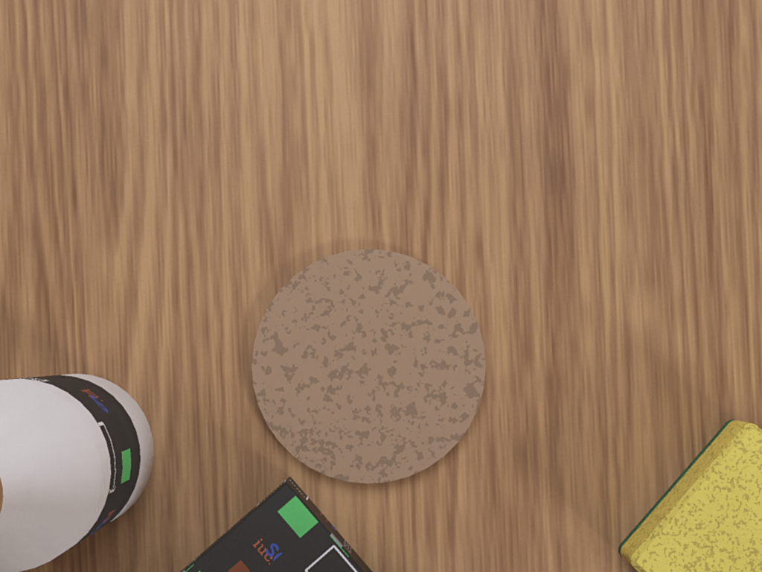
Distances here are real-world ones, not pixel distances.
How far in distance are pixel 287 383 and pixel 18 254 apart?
0.116m

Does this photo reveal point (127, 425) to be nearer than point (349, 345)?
Yes

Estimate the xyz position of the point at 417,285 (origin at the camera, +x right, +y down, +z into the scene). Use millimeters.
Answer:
(14, 0, 723)

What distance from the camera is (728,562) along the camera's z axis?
685mm

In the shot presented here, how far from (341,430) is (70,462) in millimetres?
170

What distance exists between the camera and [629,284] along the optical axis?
727mm

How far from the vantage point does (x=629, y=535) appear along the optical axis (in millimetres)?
721

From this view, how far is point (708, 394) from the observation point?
72.6cm

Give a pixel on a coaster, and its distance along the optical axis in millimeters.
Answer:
(368, 366), 722 millimeters

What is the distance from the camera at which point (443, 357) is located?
722mm

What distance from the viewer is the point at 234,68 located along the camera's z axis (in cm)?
73.0

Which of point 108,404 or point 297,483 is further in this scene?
point 297,483

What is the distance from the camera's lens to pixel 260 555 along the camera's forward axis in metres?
0.693

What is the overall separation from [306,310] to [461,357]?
6.2 cm

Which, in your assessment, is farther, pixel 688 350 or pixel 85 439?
pixel 688 350

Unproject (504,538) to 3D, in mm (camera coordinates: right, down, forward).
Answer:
(48, 97, 724)

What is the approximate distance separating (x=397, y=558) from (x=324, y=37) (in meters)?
0.203

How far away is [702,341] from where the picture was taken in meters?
0.726
